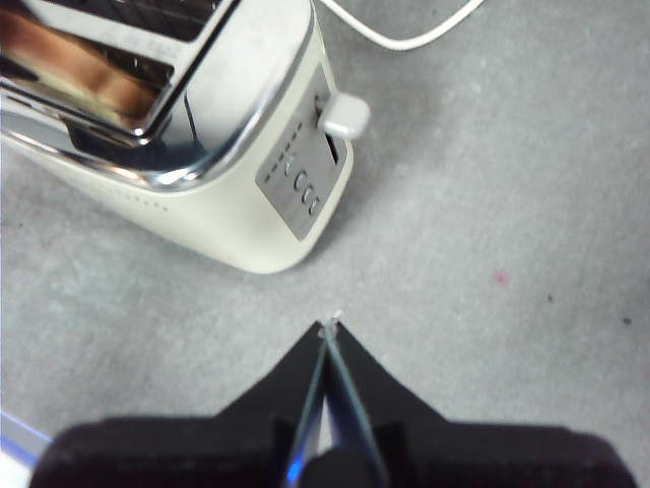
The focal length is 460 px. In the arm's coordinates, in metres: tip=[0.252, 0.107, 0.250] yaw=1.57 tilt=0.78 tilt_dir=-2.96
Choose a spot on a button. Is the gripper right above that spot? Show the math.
Button: pixel (301, 180)
Going straight down, the gripper lands at: (387, 405)
Offset right in the image: about -0.046 m
Offset up in the image: about 0.135 m
Image right, in the arm's axes = (cos(yaw), sin(yaw)) = (cos(1.57), sin(1.57)) = (0.001, 1.000)
Image up, in the arm's axes = (-sin(yaw), cos(yaw)) = (-1.000, 0.001)
Move = offset right * image right + offset up * image up = -0.046 * (0.001, 1.000) + 0.135 * (-1.000, 0.001) = (-0.135, -0.046) m
Goal = tip + move = (0.252, 0.107) + (-0.135, -0.046) = (0.117, 0.061) m
Length of the move = sqrt((-0.135)^2 + (-0.046)^2) = 0.143 m
Lined up (within 0.02 m)? 0.143 >= 0.02, so no
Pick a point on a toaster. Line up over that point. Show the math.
Toaster: pixel (197, 116)
Going straight down, the gripper lands at: (387, 405)
Offset right in the image: about -0.082 m
Offset up in the image: about 0.130 m
Image right, in the arm's axes = (cos(yaw), sin(yaw)) = (cos(1.57), sin(1.57)) = (0.001, 1.000)
Image up, in the arm's axes = (-sin(yaw), cos(yaw)) = (-1.000, 0.001)
Move = offset right * image right + offset up * image up = -0.082 * (0.001, 1.000) + 0.130 * (-1.000, 0.001) = (-0.130, -0.082) m
Goal = tip + move = (0.252, 0.107) + (-0.130, -0.082) = (0.122, 0.025) m
Length of the move = sqrt((-0.130)^2 + (-0.082)^2) = 0.154 m
Lined up before the move (within 0.02 m)? 0.154 >= 0.02, so no
